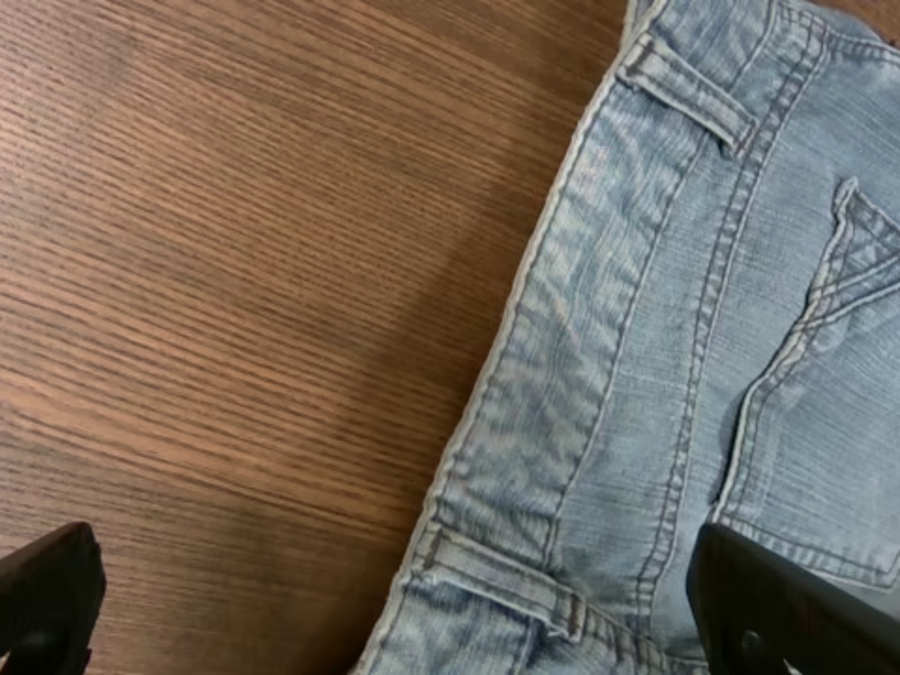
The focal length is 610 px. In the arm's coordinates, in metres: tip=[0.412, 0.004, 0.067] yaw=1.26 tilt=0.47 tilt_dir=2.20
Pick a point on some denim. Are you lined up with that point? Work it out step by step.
Denim: pixel (739, 381)
Going straight down, the gripper lands at: (315, 434)
Offset right in the picture ≈ 0.146 m
Offset up in the picture ≈ 0.011 m
Picture right, in the arm's axes = (cos(yaw), sin(yaw)) = (cos(1.26), sin(1.26)) = (0.306, 0.952)
Picture up, in the arm's axes = (-sin(yaw), cos(yaw)) = (-0.952, 0.306)
Move = offset right · picture right + offset up · picture up = 0.146 · (0.306, 0.952) + 0.011 · (-0.952, 0.306) = (0.034, 0.142) m
New position = tip + move = (0.412, 0.004) + (0.034, 0.142) = (0.446, 0.146) m
Distance to move = √(0.034² + 0.142²) = 0.146 m
Lined up (within 0.02 m)? 0.146 ≥ 0.02, so no
